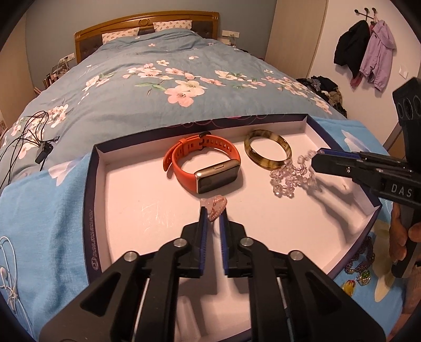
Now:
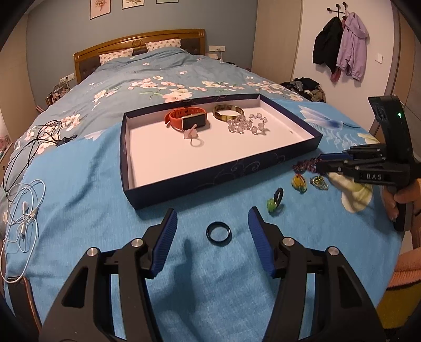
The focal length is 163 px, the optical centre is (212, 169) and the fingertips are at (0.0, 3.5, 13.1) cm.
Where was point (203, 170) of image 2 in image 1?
out of view
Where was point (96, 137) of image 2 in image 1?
[60, 180]
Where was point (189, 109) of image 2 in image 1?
[206, 138]
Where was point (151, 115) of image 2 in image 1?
[142, 146]
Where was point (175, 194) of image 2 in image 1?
out of view
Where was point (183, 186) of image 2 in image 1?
out of view
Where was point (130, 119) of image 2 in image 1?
[107, 154]
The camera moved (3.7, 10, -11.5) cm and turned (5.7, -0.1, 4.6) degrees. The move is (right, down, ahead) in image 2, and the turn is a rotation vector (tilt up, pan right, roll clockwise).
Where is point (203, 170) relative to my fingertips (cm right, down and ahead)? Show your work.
In image 1: out of view, so can't triangulate
Depth ≈ 15.5 cm
Right of the camera = (x − centre x) × depth / focal length = (203 − 212) × 15.5 / 163 = -0.9 cm
Down from the camera = (y − centre y) × depth / focal length = (170 − 169) × 15.5 / 163 = 0.1 cm
Offset = (right, down, depth) − fingertips = (-0.9, 0.1, 15.5) − (0.0, 3.5, 13.1) = (-0.9, -3.4, 2.4) cm
Is that point where the fingertips would close? no
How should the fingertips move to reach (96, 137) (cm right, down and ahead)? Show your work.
In image 1: (60, 180)
Lens distortion: too large to triangulate
Depth ≈ 24.0 cm
Right of the camera ≈ -21.6 cm
Down from the camera ≈ -5.9 cm
Offset = (right, down, depth) − fingertips = (-21.6, -5.9, 24.0) − (0.0, 3.5, 13.1) = (-21.6, -9.4, 10.9) cm
Is that point where the fingertips would close? no
